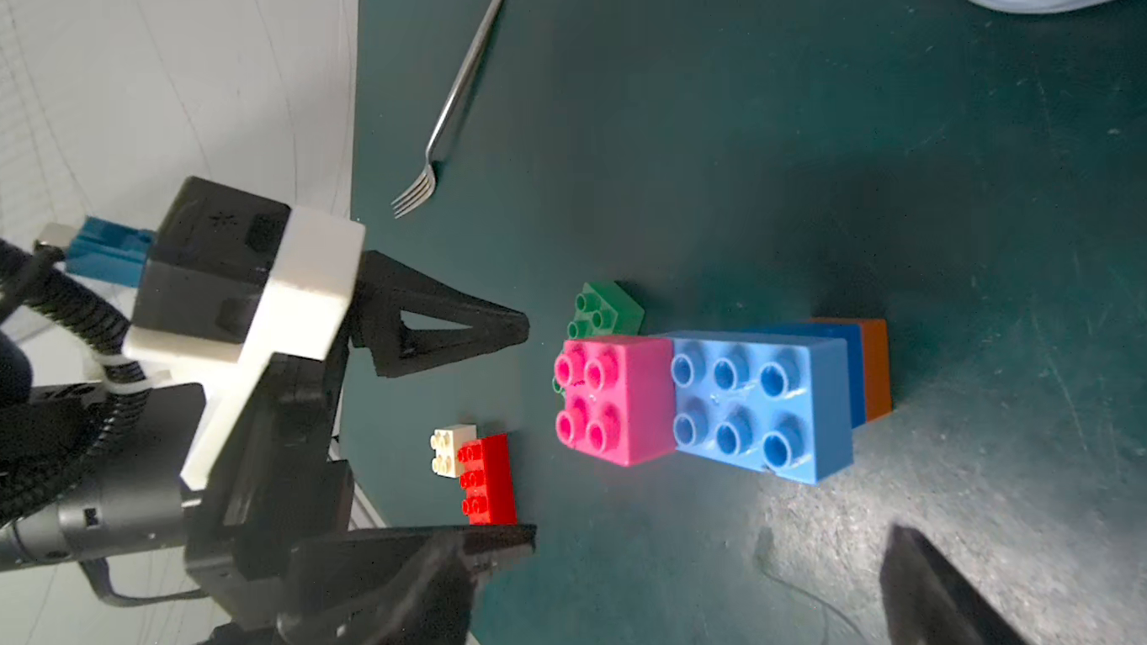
(1) Please report the distance between the lens and the fork at x=421, y=189.
Solution: 522 millimetres
(2) How long is the light blue brick at x=768, y=386 please?
Solution: 49 millimetres
